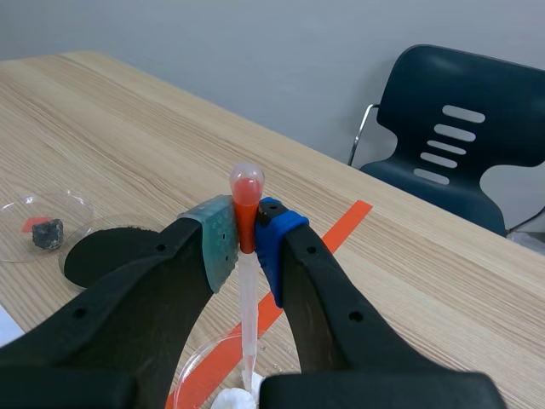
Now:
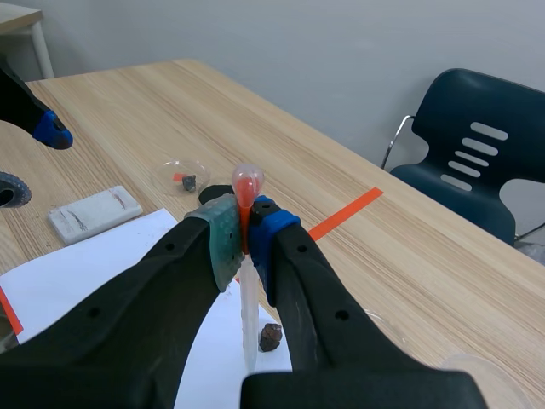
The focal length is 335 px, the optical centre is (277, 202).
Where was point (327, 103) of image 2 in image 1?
[273, 99]
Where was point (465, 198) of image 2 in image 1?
[443, 194]
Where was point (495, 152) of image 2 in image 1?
[472, 137]
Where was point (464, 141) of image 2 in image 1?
[437, 128]
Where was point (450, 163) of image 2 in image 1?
[422, 155]
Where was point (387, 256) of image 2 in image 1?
[404, 319]
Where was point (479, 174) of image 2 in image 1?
[455, 164]
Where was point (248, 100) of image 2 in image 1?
[165, 96]
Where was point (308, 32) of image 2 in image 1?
[241, 14]
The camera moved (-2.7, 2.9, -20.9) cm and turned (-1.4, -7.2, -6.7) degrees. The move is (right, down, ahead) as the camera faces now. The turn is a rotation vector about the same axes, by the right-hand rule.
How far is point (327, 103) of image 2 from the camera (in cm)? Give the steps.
Match in image 1: (273, 99)
Lens distortion: small
Without the rotation = (273, 99) rotated by (1.4, 7.2, 6.7) degrees = (328, 92)
Parallax in y = 92 - 103 = -11 px
Pixels from centre = 92 - 202 = -110 px
Depth = (focal length · move down - pixels from centre · move ahead) / parallax = (335 · 2.9 - (-110) · (-20.9)) / (-11) = (971.5 - 2299) / (-11) = -1327.5 / (-11) = 120.7 cm
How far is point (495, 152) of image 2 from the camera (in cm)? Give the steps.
Match in image 1: (472, 137)
Lens distortion: small
Without the rotation = (472, 137) rotated by (1.4, 7.2, 6.7) degrees = (542, 150)
Parallax in x = 542 - 495 = 47 px
Pixels from centre = 542 - 277 = 265 px
Depth = (focal length · move right - pixels from centre · move ahead) / parallax = (335 · (-2.7) - 265 · (-20.9)) / 47 = (-904.5 - (-5538.5)) / 47 = 4634 / 47 = 98.6 cm
